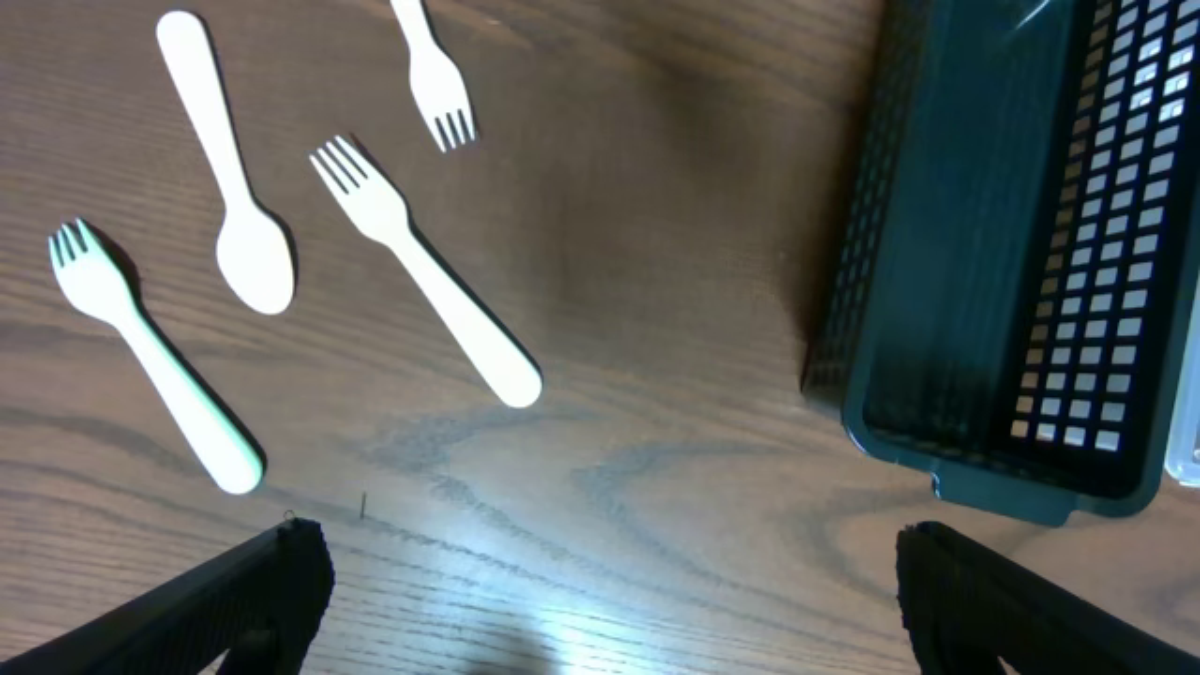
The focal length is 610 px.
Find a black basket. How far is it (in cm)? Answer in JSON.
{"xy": [998, 353], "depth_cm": 31.6}
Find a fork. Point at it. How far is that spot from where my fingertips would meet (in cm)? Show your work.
Where the fingertips would meet: at (599, 554), depth ≈ 9.5 cm
Fork: at (94, 284), depth ≈ 29.0 cm
Ahead = object depth - fingertip depth = 29.0 - 9.5 = 19.5 cm
Right of the fingertips ≈ -24.5 cm
Down from the fingertips ≈ -6.0 cm
Distance = sqrt(ahead^2 + right^2 + down^2) = sqrt(19.5^2 + (-24.5)^2 + (-6.0)^2) = 31.9 cm
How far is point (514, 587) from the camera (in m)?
0.30
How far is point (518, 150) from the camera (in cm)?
31.3
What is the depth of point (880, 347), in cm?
31.2
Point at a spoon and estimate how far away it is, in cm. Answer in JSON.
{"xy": [252, 242], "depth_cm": 29.9}
